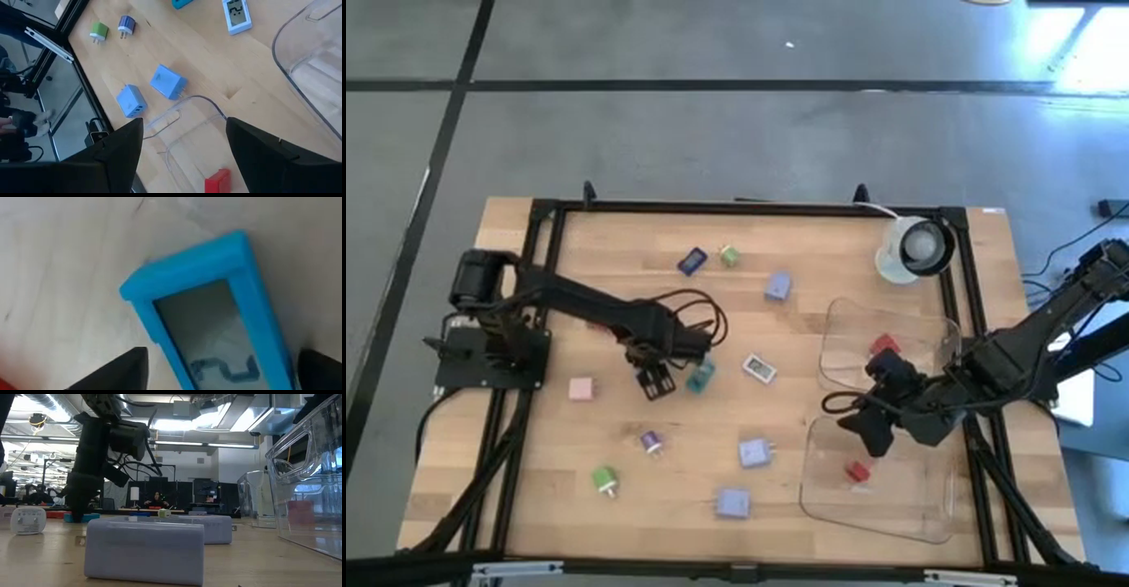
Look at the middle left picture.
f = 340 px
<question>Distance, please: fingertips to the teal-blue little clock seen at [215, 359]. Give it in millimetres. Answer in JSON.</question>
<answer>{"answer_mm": 15}</answer>
